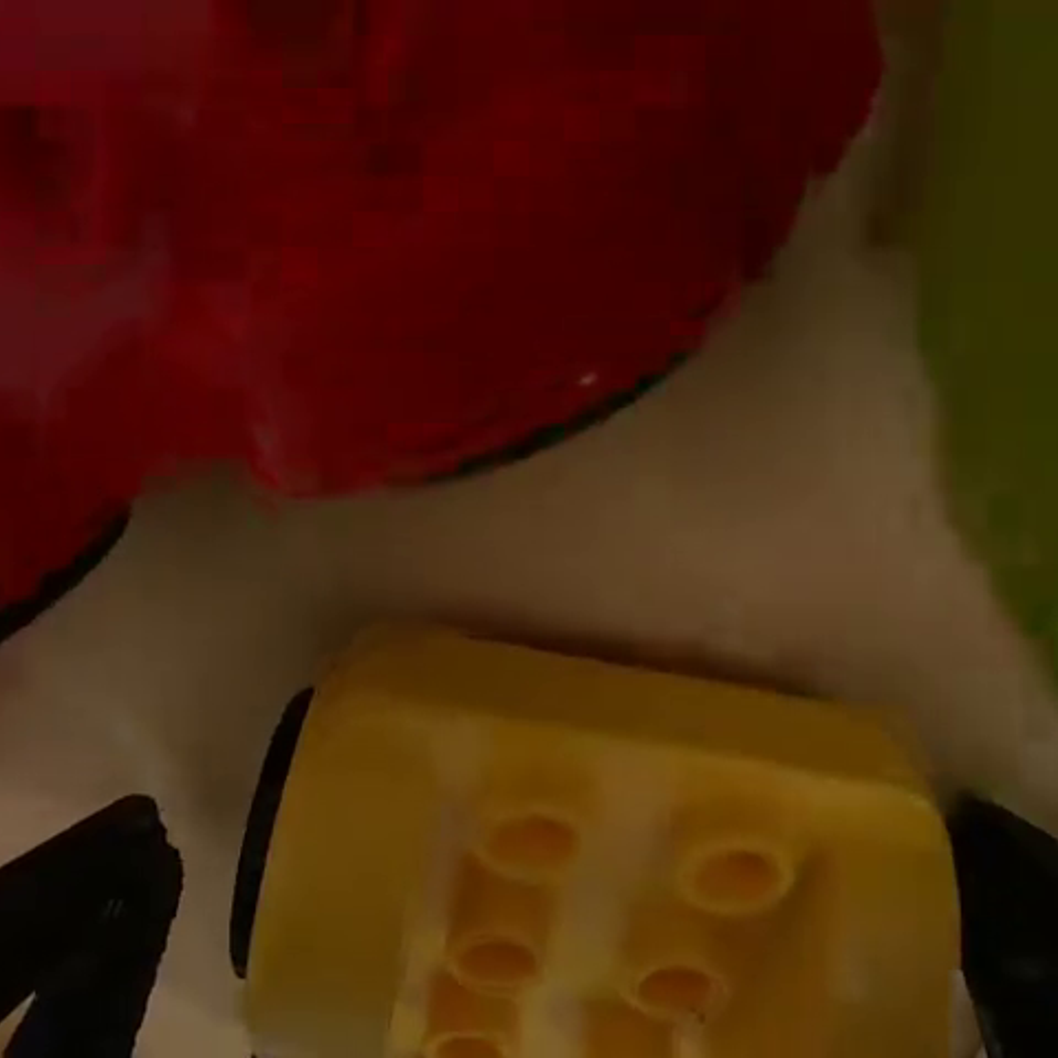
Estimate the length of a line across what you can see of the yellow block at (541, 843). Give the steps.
Real size ≈ 5.5 cm
Edge pixels: (270, 843), (948, 843)
Apparent size = 948 - 270 = 678 px
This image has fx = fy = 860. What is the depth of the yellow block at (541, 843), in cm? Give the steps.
Depth = focal length · real size / apparent size = 860 · 5.5 / 678 = 7.0 cm
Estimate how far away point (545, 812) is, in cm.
6.7
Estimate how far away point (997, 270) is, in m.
0.061
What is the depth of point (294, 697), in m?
0.081
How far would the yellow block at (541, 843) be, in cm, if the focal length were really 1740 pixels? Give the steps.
Depth = focal length · real size / apparent size = 1740 · 5.5 / 678 = 14.1 cm
